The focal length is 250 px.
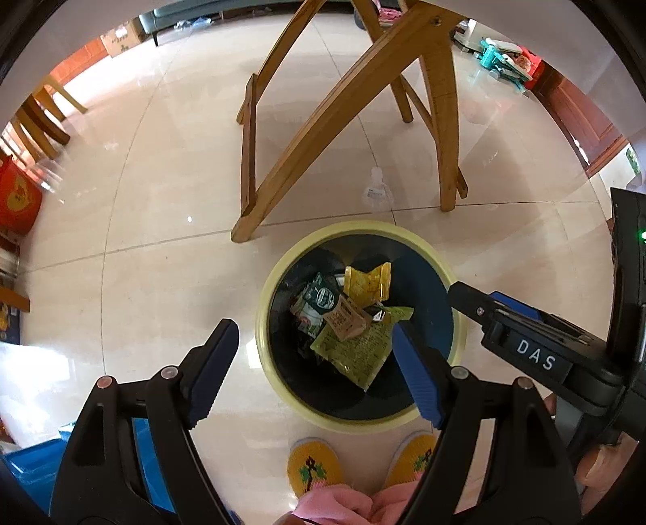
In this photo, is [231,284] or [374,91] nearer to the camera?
[374,91]

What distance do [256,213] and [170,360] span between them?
417 mm

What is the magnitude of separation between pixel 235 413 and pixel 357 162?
738 mm

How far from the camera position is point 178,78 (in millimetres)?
819

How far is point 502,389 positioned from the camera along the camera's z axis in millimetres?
65

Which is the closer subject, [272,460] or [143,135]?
[272,460]

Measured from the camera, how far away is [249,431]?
469 mm

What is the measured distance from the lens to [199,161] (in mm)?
659

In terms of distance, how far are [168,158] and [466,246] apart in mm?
952

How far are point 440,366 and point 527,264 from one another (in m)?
0.844

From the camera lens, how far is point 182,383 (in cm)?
7.0

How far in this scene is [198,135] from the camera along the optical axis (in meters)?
0.692

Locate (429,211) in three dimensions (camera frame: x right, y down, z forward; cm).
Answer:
(31.4, -12.2, 64.3)

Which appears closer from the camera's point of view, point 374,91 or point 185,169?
point 374,91

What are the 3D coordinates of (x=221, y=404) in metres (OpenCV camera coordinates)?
(-0.224, 0.351, 0.481)

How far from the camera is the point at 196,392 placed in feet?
0.231

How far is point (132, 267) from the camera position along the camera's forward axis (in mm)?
557

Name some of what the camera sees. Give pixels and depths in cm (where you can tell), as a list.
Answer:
- bin (279, 279)
- table legs (444, 121): 30.6 cm
